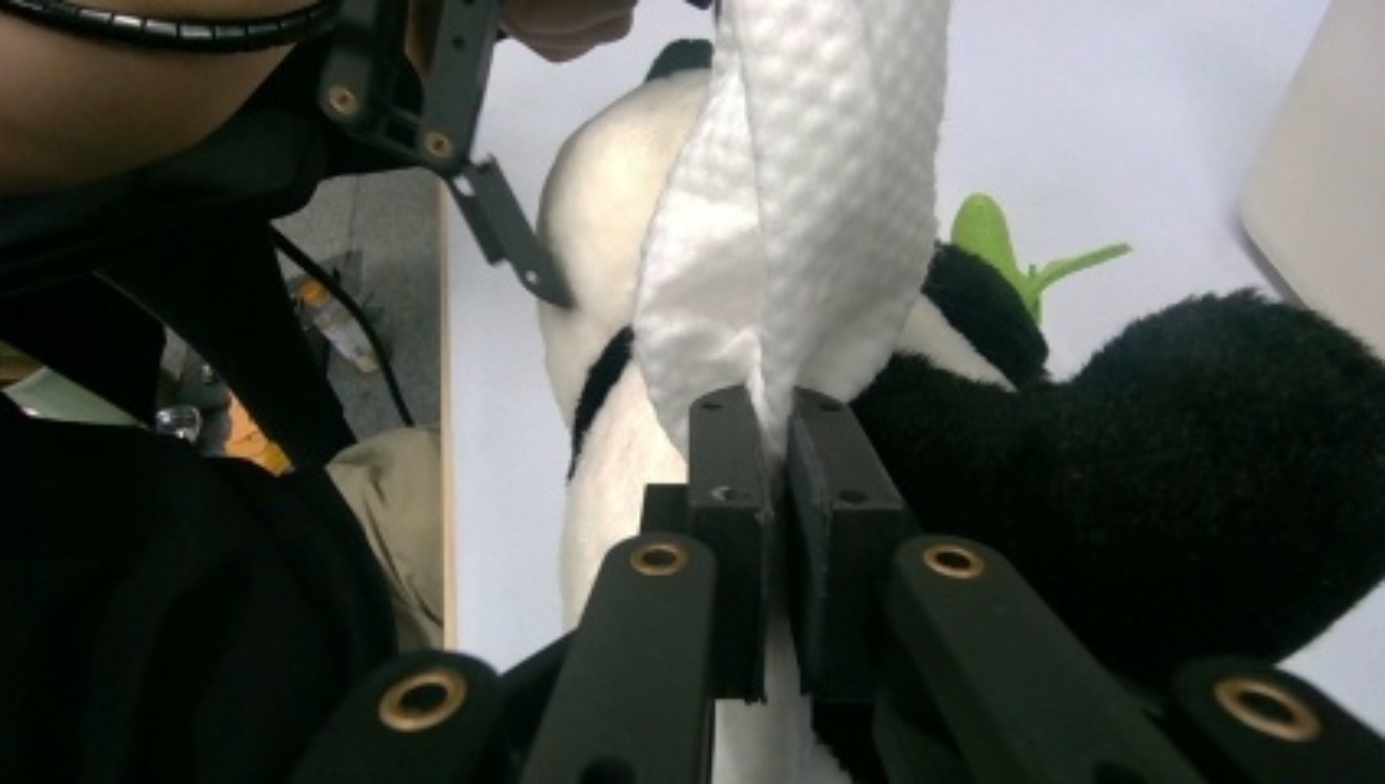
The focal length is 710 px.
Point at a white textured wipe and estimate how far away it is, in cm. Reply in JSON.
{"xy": [801, 197], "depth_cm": 8.7}
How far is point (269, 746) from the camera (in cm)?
29.6
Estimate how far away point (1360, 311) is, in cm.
23.3
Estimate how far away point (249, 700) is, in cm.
29.9
